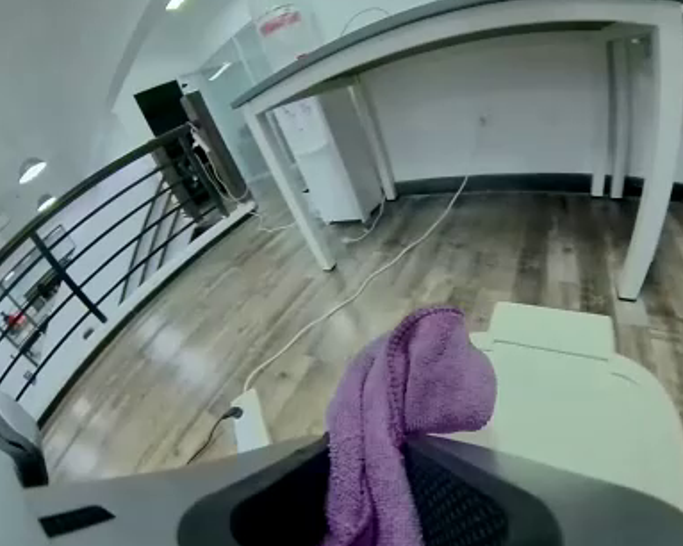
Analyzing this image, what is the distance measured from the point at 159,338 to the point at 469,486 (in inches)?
66.79

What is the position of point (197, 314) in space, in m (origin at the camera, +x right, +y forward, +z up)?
(-0.787, 1.384, -0.213)

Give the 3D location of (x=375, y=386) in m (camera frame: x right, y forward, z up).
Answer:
(0.014, 0.107, -0.048)

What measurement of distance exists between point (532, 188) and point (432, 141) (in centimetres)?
55.9

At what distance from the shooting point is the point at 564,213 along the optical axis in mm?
917

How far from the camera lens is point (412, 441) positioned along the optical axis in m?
0.088

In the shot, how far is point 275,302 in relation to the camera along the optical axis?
3.825 ft

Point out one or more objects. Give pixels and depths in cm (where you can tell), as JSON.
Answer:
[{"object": "white table", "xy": [507, 24]}, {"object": "bin lid", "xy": [587, 398], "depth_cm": 12.2}, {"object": "purple cloth", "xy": [394, 505], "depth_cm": 7.9}, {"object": "black railing", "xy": [88, 247]}]

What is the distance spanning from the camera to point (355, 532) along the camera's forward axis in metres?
0.074

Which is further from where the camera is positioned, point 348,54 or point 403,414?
point 348,54

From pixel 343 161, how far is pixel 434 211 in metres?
0.518

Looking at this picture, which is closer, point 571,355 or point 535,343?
point 571,355

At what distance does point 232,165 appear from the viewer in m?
2.522

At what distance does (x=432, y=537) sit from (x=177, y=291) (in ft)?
6.899

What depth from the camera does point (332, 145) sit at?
128.0cm

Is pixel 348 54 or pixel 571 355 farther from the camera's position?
pixel 348 54

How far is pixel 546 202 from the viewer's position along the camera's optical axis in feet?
3.369

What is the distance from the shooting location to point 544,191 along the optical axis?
1.103 metres
